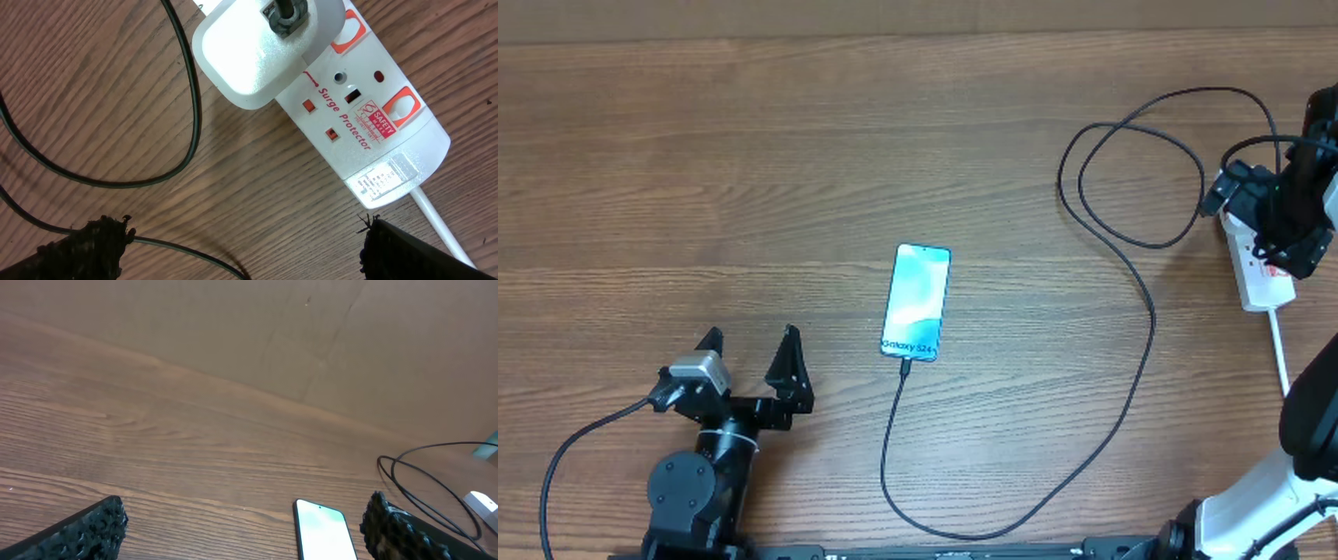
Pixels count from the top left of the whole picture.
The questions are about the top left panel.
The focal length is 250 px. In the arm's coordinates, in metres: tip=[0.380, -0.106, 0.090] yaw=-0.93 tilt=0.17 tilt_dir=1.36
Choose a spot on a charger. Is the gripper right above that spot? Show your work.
Charger: pixel (249, 54)
Spot straight below the gripper: (262, 147)
Offset right in the image ~ -0.004 m
Offset up in the image ~ 0.064 m
Image right, in the arm's axes = (cos(yaw), sin(yaw)) = (cos(-0.93), sin(-0.93)) = (0.598, -0.802)
Image up, in the arm's axes = (-sin(yaw), cos(yaw)) = (0.802, 0.598)
Move = offset right * image right + offset up * image up = -0.004 * (0.598, -0.802) + 0.064 * (0.802, 0.598) = (0.049, 0.041) m
Target = tip + move = (0.380, -0.106) + (0.049, 0.041) = (0.429, -0.065) m
Distance to move = sqrt(0.049**2 + 0.041**2) = 0.064 m
Lined up (within 0.02 m)? 0.064 >= 0.02, so no
